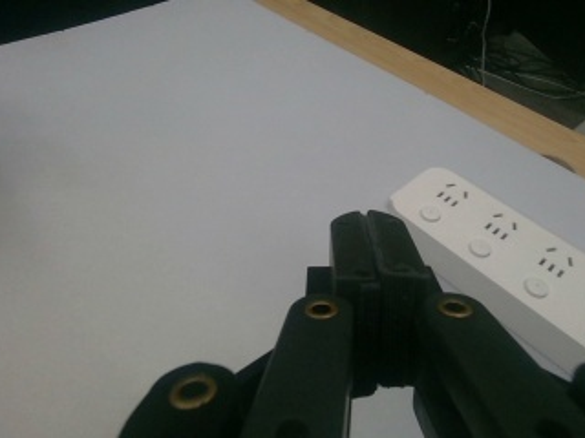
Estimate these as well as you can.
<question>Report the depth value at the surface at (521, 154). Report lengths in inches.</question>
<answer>about 14.3 inches</answer>
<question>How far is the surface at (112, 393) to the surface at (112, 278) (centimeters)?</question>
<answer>about 8.0 centimeters</answer>
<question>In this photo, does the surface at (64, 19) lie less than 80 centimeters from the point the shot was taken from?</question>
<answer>yes</answer>
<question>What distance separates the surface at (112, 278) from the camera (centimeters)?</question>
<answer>about 28.3 centimeters</answer>
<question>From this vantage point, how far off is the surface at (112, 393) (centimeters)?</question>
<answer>about 23.3 centimeters</answer>
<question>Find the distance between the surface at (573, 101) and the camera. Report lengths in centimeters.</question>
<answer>about 154.6 centimeters</answer>
